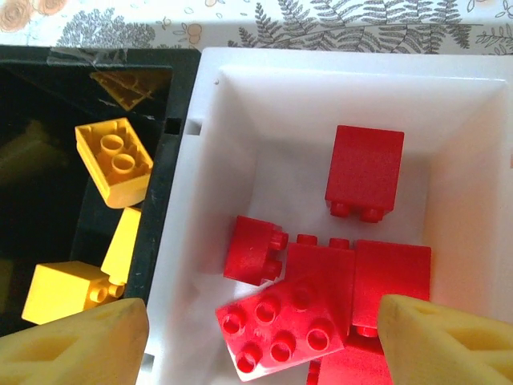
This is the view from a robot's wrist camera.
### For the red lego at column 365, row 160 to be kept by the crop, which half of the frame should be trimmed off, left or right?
Left.

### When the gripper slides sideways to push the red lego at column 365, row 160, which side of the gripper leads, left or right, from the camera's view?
Right.

